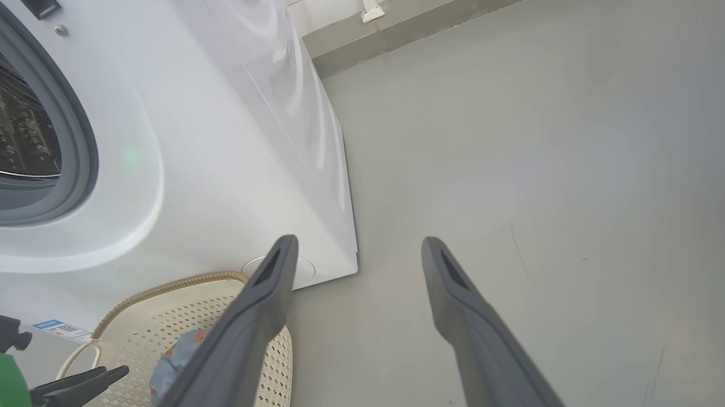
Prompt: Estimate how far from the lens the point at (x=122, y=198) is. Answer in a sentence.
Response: From the viewpoint of this photo, the point at (x=122, y=198) is 332 mm away.

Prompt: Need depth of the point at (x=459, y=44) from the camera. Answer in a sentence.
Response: The camera sees the point at (x=459, y=44) at a depth of 861 mm.

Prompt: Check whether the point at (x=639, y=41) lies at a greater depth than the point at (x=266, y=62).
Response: Yes.

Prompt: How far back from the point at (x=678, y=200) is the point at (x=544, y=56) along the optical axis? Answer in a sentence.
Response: Relative to the camera, the point at (x=544, y=56) is deeper than the point at (x=678, y=200) by 286 mm.

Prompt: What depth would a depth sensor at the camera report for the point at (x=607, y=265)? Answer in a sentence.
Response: The point at (x=607, y=265) has a depth from the camera of 399 mm.

